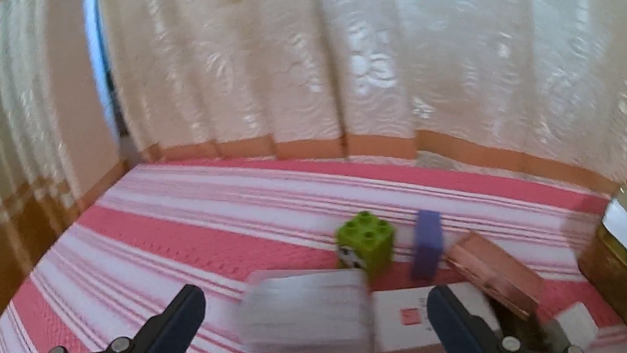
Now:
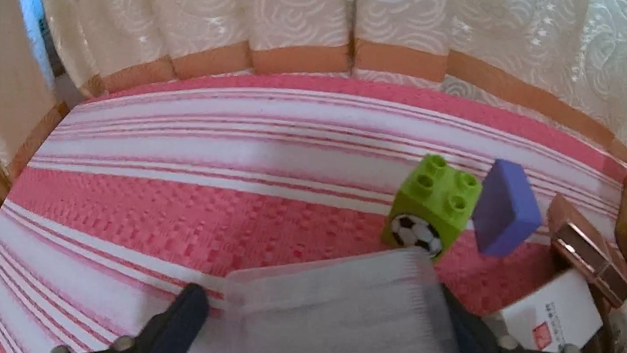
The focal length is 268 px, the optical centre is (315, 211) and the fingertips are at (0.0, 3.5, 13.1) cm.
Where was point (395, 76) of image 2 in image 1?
[377, 158]
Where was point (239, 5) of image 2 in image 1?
[263, 108]
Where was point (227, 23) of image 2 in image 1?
[256, 120]
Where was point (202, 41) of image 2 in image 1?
[239, 133]
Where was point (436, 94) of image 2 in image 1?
[407, 169]
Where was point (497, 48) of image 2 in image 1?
[458, 122]
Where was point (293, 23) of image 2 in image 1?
[300, 124]
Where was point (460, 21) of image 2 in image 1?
[426, 104]
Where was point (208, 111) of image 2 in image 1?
[241, 184]
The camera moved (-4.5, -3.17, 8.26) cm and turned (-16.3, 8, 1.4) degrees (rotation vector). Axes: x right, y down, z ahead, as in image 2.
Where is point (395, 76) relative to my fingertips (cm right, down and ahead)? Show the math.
In image 1: (377, 158)
Lens distortion: too large to triangulate
Depth ≈ 22.3 cm
Right of the camera ≈ 7.6 cm
Down from the camera ≈ -12.7 cm
From the fingertips = (right, down, depth) − fingertips = (7.6, -12.7, 22.3) − (0.0, 3.5, 13.1) = (7.6, -16.2, 9.2) cm
Is that point where the fingertips would close? no
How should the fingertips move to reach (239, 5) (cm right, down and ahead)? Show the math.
In image 1: (263, 108)
Lens distortion: too large to triangulate
Depth ≈ 17.9 cm
Right of the camera ≈ -6.7 cm
Down from the camera ≈ -18.3 cm
From the fingertips = (right, down, depth) − fingertips = (-6.7, -18.3, 17.9) − (0.0, 3.5, 13.1) = (-6.7, -21.8, 4.8) cm
Is that point where the fingertips would close? no
